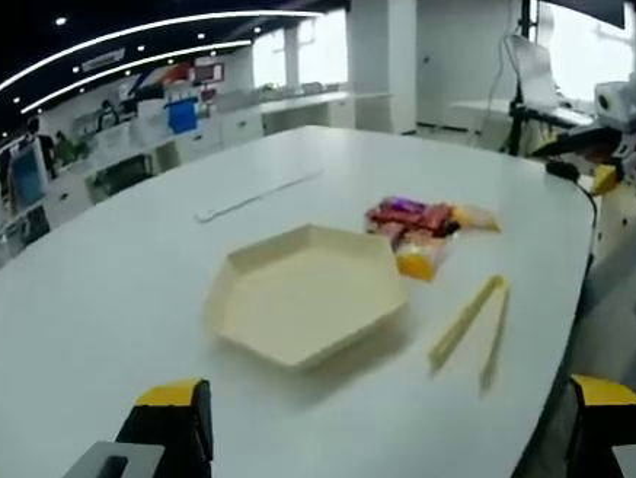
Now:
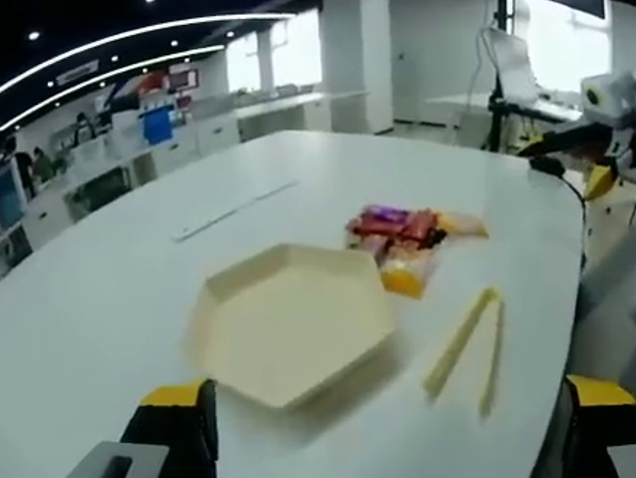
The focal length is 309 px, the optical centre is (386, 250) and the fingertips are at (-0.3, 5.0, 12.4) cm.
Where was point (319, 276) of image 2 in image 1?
[337, 256]
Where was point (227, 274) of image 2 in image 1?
[250, 250]
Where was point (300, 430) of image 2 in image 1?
[310, 391]
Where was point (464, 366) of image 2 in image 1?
[468, 343]
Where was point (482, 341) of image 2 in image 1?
[486, 322]
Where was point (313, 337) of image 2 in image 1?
[328, 308]
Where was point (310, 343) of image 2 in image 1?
[325, 313]
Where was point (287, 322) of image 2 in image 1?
[304, 295]
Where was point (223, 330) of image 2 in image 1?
[243, 300]
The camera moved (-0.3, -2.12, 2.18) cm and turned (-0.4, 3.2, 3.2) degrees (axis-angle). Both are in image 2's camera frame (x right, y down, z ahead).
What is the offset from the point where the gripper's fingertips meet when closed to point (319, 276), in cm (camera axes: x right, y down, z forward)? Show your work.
In image 1: (337, 256)
Lens distortion: small
Corrected for the turn = (337, 256) rotated by (0.4, -3.2, -3.2) degrees = (320, 257)
Parallax in y = 257 − 276 = -19 px
Pixels from centre = 257 − 250 = 7 px
Depth = (focal length × move down − pixels from centre × move ahead) ÷ parallax = (309 × (-2.12) − 7 × 2.18) ÷ (-19) = (-655.08 − 15.26) ÷ (-19) = -670.34 ÷ (-19) = 35.3 cm
Right of the camera = (x − centre x) × depth ÷ focal length = (319 − 386) × 35.3 ÷ 309 = -7.7 cm
Down from the camera = (y − centre y) × depth ÷ focal length = (276 − 250) × 35.3 ÷ 309 = 3.0 cm
From the fingertips = (right, down, depth) − fingertips = (-7.7, 3.0, 35.3) − (-0.3, 5.0, 12.4) = (-7.4, -2.0, 22.9) cm
Between the fingers? no
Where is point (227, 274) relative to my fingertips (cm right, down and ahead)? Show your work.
In image 1: (250, 250)
Lens distortion: too large to triangulate
Estimated depth ≈ 32.2 cm
Right of the camera ≈ -18.3 cm
Down from the camera ≈ 2.8 cm
From the fingertips = (right, down, depth) − fingertips = (-18.3, 2.8, 32.2) − (-0.3, 5.0, 12.4) = (-18.0, -2.2, 19.8) cm
Between the fingers? no
